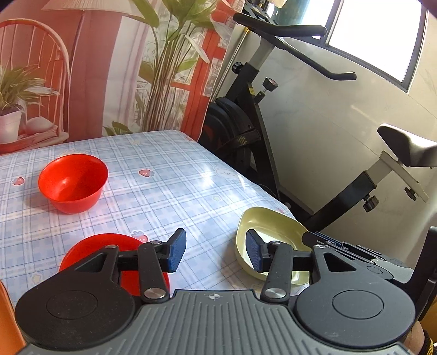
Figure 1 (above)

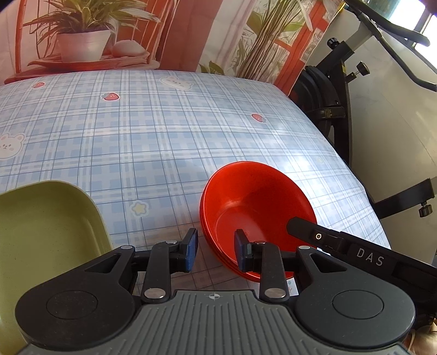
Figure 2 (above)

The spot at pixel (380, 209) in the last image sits 51 centimeters from the camera.
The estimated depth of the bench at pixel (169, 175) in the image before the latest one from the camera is 40 centimeters.
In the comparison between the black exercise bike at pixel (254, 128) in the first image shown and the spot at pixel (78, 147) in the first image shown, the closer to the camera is the spot at pixel (78, 147) in the first image shown.
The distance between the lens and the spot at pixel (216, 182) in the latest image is 18 centimeters.
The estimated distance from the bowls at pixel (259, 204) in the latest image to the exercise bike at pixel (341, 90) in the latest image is 67 centimeters.
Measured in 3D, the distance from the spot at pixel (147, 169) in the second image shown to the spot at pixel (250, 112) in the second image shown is 23 centimeters.
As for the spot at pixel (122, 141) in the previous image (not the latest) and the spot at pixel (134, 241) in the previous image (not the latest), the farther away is the spot at pixel (122, 141) in the previous image (not the latest).
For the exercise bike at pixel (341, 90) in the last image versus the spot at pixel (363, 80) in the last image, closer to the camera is the exercise bike at pixel (341, 90) in the last image.
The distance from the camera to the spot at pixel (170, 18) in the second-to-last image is 42 centimeters.
